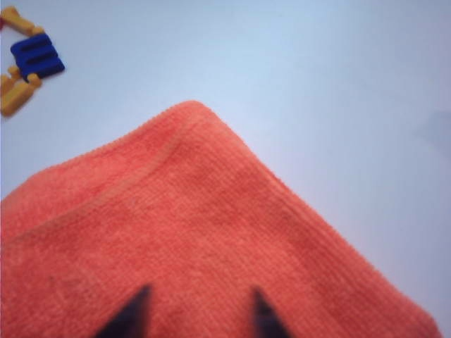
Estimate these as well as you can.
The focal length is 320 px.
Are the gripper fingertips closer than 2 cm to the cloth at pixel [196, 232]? No.
